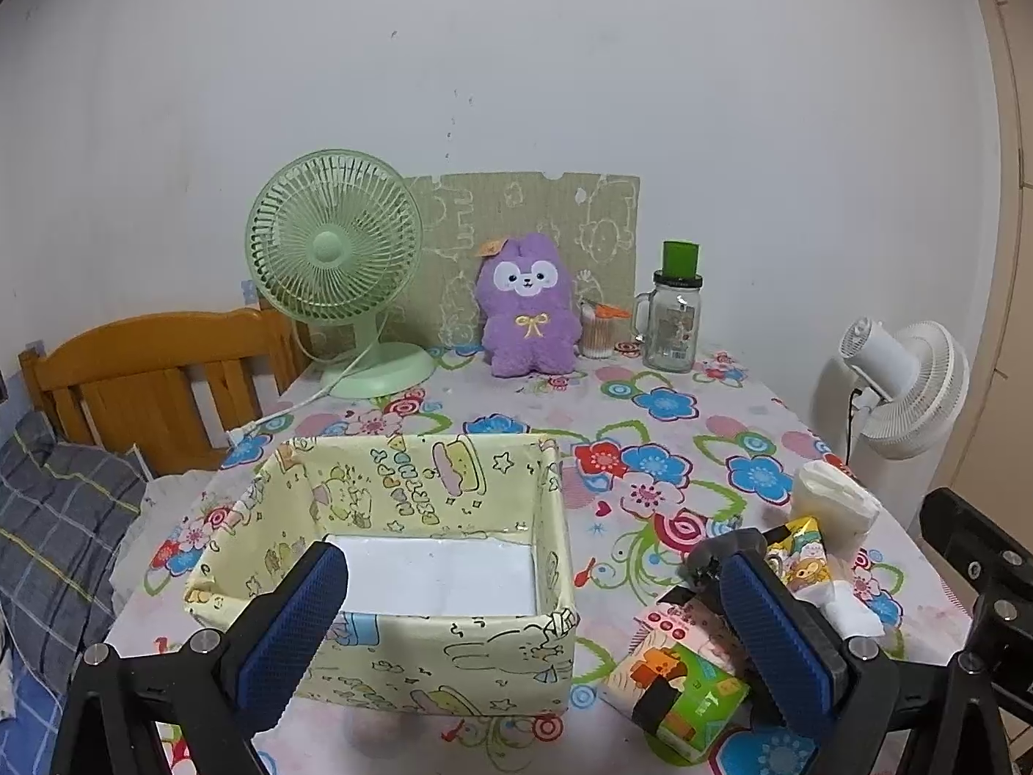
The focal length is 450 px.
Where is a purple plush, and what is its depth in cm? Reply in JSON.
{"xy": [527, 314], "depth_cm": 61.1}
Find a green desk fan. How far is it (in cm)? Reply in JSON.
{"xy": [337, 255], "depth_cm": 45.0}
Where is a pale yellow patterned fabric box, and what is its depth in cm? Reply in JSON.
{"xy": [410, 491], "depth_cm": 31.3}
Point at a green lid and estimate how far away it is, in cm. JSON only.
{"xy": [681, 260], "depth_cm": 57.9}
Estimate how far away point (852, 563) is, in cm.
28.7
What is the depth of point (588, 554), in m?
0.336
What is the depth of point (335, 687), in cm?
19.5
